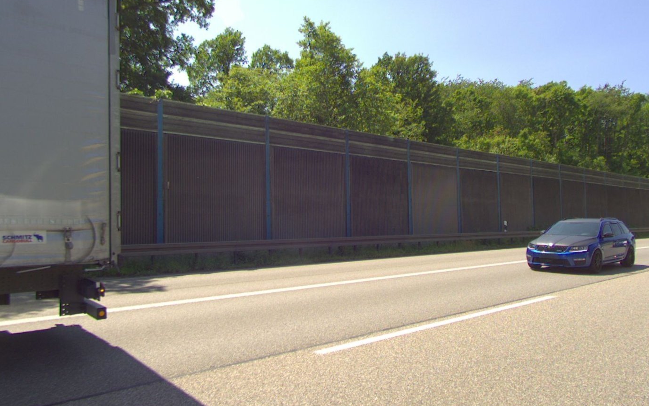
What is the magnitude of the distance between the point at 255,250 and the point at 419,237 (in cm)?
755

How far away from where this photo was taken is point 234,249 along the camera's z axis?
1414 centimetres

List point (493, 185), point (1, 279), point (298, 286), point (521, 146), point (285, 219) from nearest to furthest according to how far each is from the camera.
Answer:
point (1, 279) < point (298, 286) < point (285, 219) < point (493, 185) < point (521, 146)

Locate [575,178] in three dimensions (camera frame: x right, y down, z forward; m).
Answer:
(17.35, -1.61, 33.84)

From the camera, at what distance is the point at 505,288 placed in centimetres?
1001

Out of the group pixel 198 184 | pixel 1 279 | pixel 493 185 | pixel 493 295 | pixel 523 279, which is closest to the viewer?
pixel 1 279

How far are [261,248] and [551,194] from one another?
23475 mm

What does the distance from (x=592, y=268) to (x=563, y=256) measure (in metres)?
0.86

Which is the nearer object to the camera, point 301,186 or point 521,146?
point 301,186

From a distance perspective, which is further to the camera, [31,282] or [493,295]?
[493,295]

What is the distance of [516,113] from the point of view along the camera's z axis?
76507mm

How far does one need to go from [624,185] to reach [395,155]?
91.6 feet

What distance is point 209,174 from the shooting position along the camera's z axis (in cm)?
1512

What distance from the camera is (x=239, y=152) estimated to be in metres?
15.9

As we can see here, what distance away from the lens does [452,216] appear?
24048 millimetres

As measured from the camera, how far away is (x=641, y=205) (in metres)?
42.3

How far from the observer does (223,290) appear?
9324 millimetres

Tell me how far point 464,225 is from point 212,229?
14.6m

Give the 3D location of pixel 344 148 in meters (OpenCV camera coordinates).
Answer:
(0.79, -2.15, 19.40)

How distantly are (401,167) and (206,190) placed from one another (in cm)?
992

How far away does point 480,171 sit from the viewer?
26.0m

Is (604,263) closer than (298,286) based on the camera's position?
No

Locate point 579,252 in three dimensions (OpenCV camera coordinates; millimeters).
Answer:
(6738, 1264, 12886)
